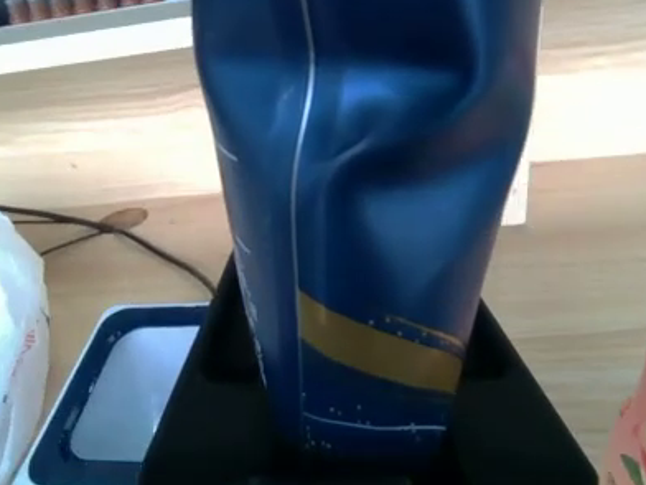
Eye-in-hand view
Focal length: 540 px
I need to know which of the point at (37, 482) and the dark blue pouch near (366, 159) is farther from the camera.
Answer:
point at (37, 482)
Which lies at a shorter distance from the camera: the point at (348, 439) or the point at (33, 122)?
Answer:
point at (348, 439)
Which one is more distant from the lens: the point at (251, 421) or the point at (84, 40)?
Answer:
point at (84, 40)
